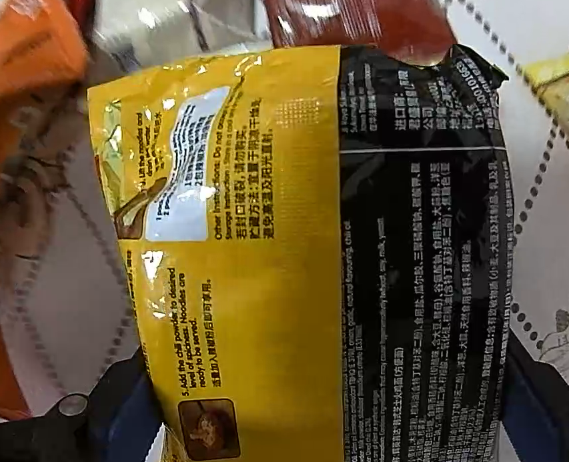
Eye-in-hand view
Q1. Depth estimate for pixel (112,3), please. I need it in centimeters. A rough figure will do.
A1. 14 centimeters

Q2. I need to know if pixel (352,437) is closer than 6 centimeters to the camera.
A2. No

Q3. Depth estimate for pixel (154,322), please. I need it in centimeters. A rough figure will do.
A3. 9 centimeters

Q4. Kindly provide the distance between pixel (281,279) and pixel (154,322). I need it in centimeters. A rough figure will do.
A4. 3 centimeters

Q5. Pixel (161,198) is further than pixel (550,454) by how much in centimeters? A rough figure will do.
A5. 3 centimeters

